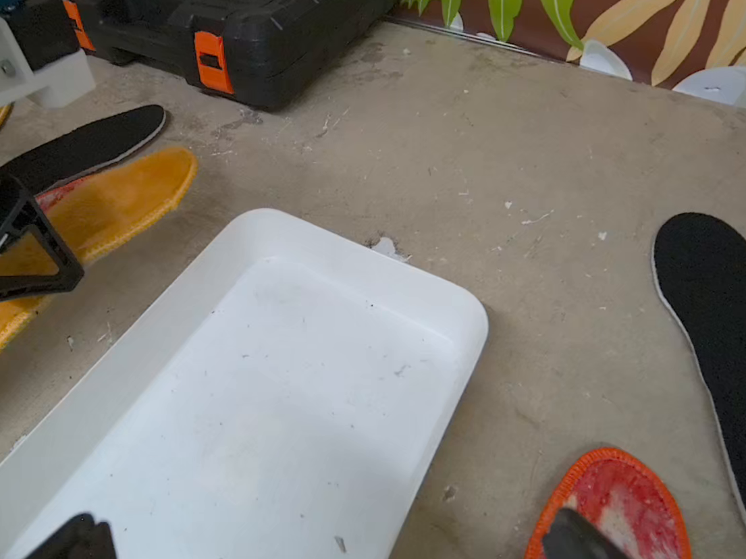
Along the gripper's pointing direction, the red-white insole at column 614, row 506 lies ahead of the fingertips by 9.6 centimeters.
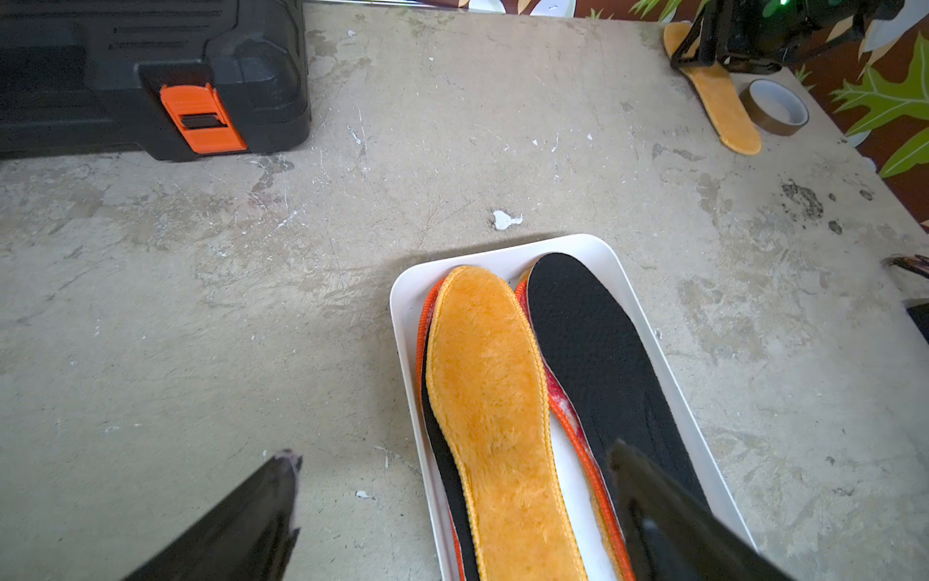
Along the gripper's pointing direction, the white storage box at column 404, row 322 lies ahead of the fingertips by 15.1 centimeters.
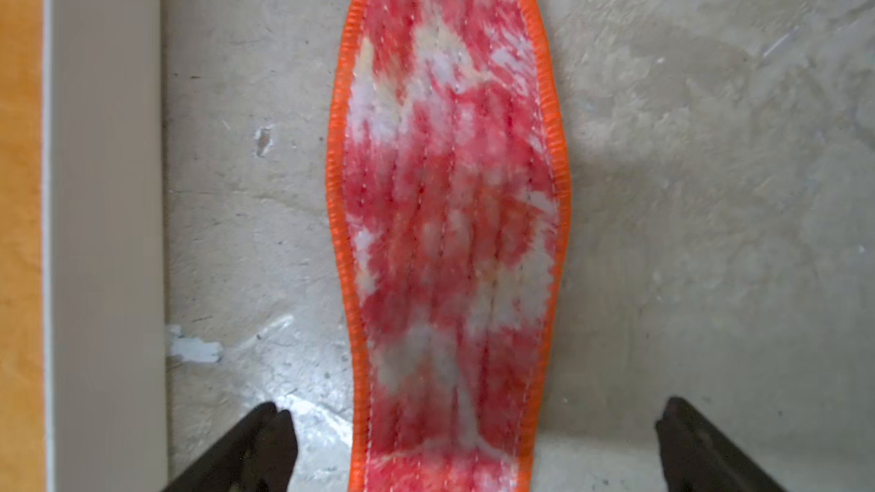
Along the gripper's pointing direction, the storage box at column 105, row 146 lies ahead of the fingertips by 3.9 centimeters.
